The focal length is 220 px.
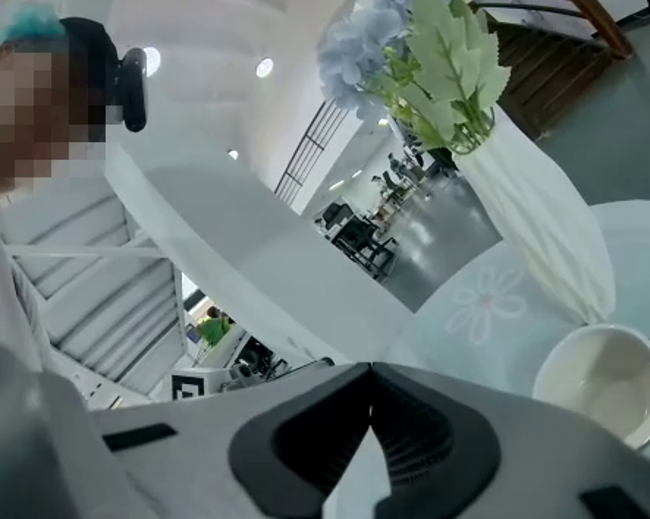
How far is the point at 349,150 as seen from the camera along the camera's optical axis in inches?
198.74

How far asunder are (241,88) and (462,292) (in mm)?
5835

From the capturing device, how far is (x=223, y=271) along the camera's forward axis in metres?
0.455

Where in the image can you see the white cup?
(606,380)

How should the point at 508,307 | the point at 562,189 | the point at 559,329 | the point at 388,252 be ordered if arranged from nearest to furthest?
the point at 562,189 < the point at 559,329 < the point at 508,307 < the point at 388,252

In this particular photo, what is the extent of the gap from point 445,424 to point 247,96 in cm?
599.8

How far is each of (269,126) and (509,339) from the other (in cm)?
602.3

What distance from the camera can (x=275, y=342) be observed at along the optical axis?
0.532 m

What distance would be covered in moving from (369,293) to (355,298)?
46 millimetres

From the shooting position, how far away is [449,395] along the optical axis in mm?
69

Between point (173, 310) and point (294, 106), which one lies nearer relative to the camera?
point (173, 310)

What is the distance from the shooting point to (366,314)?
0.516 metres

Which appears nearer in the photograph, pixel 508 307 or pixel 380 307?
pixel 508 307

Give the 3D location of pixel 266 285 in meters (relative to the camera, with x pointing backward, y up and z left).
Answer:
(-0.443, -0.051, 0.117)

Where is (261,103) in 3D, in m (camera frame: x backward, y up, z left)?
(-4.547, 3.582, 1.601)

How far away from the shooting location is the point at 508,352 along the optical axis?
0.197 meters

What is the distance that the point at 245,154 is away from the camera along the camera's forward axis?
5.439 m

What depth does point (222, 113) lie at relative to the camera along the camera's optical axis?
14.282 feet
